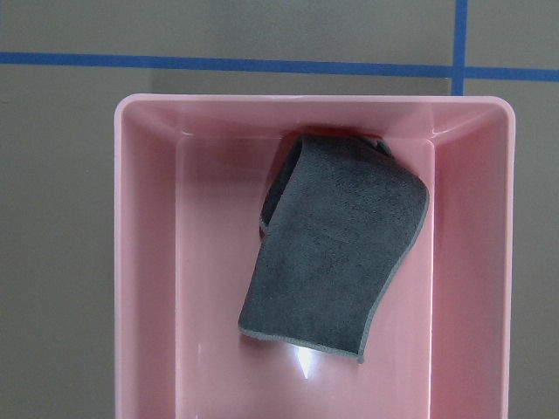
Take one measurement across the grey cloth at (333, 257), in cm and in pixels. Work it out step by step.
Physical span ~ 17.1 cm
Opposite edges: (313, 347), (360, 138)
Span in the image = sqrt((360 - 313)**2 + (347 - 138)**2) = 214 px
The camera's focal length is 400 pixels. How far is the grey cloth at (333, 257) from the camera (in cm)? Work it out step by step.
Depth = focal length * physical span / span in the image = 400 * 17.1 / 214 = 32.0 cm
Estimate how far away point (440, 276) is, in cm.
34.1
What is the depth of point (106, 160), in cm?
35.2
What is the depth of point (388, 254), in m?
0.319
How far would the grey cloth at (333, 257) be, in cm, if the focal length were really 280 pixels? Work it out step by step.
Depth = focal length * physical span / span in the image = 280 * 17.1 / 214 = 22.4 cm
